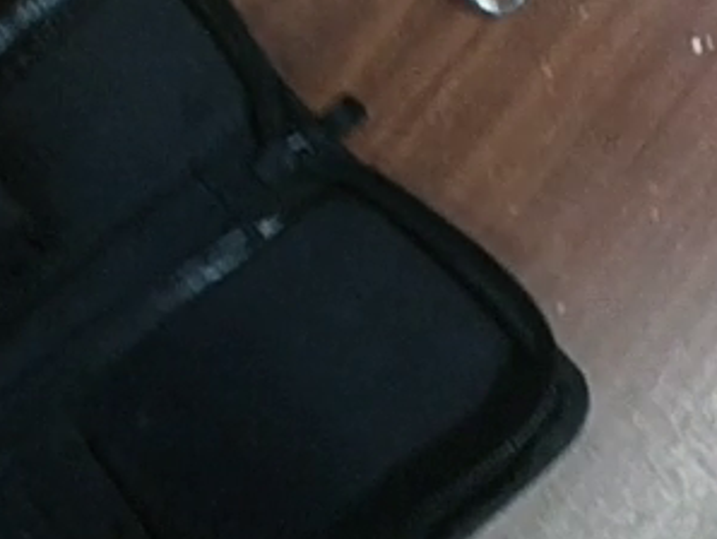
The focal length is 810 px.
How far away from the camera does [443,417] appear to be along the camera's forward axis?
18.4cm

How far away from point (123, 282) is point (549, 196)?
120 mm

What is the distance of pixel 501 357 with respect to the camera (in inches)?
7.29

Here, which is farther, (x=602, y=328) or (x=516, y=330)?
(x=602, y=328)

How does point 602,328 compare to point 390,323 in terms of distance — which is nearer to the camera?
point 390,323

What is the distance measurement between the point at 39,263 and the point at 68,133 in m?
0.036

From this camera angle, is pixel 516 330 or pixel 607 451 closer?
pixel 516 330

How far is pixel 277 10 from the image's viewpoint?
23.7 cm

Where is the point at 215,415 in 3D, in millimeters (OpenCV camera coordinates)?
(-34, 34, 188)

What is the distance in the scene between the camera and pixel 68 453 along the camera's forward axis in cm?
18.7

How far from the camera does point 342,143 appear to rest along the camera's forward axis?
22.4cm

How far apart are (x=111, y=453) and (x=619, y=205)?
0.511ft

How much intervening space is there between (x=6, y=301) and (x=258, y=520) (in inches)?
3.47

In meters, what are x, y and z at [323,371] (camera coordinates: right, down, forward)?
(-0.008, 0.024, 0.191)

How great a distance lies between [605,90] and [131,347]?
0.514 feet

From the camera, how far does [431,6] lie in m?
0.240

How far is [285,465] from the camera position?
0.604 ft

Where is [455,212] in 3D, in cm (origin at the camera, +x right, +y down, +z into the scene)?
(2.7, -1.6, 22.5)

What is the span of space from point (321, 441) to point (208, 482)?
2.8 cm

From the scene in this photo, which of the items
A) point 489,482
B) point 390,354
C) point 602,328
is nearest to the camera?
point 489,482

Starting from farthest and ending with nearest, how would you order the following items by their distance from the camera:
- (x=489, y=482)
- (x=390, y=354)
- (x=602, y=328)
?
(x=602, y=328)
(x=390, y=354)
(x=489, y=482)

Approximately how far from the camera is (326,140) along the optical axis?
0.723ft

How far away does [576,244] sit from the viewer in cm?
22.6
